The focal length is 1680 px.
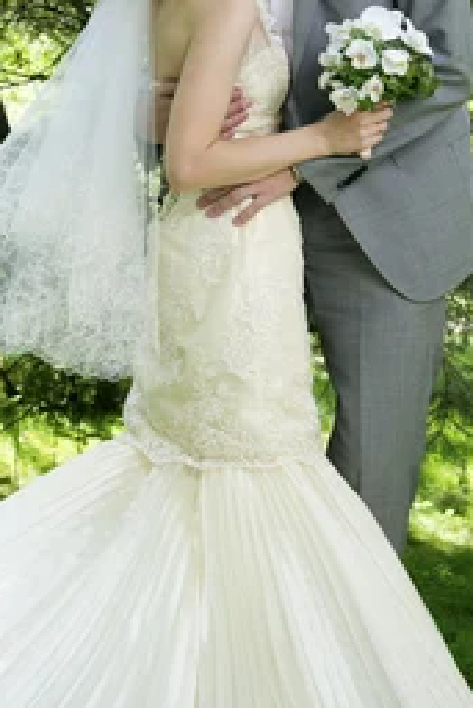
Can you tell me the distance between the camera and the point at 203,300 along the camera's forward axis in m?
3.27

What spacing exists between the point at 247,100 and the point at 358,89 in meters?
0.30

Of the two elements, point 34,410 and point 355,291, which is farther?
point 34,410

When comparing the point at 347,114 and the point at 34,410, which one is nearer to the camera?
the point at 347,114

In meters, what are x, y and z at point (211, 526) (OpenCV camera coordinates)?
(-0.05, 0.32, 3.17)

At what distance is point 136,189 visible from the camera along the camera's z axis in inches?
129

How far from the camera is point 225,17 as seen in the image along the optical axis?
3124mm

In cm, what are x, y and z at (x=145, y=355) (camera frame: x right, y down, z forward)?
(-18, 0, 335)

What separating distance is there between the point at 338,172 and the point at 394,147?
13 cm

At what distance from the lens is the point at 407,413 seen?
3426 millimetres

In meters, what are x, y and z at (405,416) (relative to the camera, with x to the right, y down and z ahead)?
(0.34, 0.12, 3.42)

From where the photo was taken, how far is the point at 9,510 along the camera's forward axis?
3332 millimetres

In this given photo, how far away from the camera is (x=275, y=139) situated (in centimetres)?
318

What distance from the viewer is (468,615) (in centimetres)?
529

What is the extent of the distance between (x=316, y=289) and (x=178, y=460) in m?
0.47

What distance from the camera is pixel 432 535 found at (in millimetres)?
6461

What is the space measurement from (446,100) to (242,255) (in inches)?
20.2

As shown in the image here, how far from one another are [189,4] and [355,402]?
0.87 m

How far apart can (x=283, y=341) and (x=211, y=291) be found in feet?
0.56

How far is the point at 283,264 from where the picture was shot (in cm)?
329
